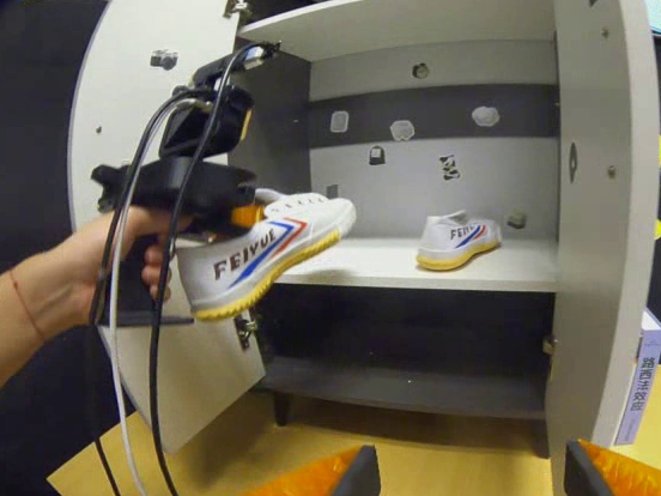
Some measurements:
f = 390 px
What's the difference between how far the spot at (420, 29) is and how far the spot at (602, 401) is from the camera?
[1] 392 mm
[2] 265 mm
1
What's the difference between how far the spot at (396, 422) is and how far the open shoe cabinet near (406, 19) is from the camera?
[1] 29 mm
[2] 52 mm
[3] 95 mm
3
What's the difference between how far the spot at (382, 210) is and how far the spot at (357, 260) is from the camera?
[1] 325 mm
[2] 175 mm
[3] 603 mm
2
